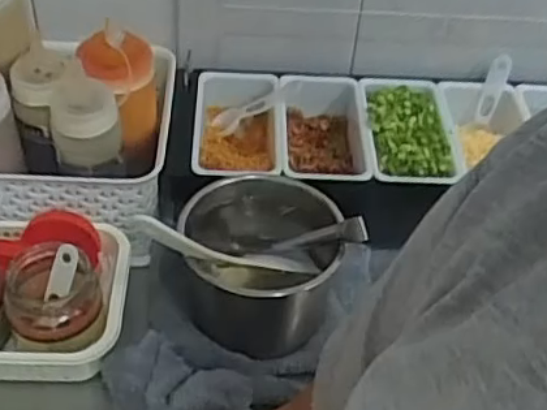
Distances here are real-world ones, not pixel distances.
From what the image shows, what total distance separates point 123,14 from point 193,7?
72 millimetres

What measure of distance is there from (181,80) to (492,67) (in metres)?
0.296

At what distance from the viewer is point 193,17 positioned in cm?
74.4

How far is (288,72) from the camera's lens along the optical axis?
0.714 metres

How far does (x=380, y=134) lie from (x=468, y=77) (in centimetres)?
13.3

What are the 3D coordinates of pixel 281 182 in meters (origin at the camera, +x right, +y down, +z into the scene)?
(0.007, -0.018, 0.589)

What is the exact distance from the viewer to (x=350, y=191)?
0.606 meters

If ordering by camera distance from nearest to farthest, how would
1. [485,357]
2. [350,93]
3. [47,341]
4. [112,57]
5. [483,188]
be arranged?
[485,357] → [483,188] → [47,341] → [112,57] → [350,93]

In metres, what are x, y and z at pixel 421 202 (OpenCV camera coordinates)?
(0.123, -0.002, 0.622)

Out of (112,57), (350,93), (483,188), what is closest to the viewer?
(483,188)

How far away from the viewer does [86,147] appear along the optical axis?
0.558 meters

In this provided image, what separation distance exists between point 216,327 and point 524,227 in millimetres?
360

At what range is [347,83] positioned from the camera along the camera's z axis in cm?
71.1

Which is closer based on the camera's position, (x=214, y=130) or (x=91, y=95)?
(x=91, y=95)

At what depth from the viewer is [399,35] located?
693 millimetres

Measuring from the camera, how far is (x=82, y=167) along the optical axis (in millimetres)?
568

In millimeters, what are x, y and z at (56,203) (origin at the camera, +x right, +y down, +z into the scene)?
(-175, -1, 594)

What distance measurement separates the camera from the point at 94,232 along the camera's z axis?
588 mm

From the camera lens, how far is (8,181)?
56.9 centimetres

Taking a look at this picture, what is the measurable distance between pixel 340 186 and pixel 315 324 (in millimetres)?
112

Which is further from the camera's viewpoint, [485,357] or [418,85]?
[418,85]

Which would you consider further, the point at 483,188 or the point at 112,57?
the point at 112,57

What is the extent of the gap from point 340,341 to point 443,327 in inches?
6.26
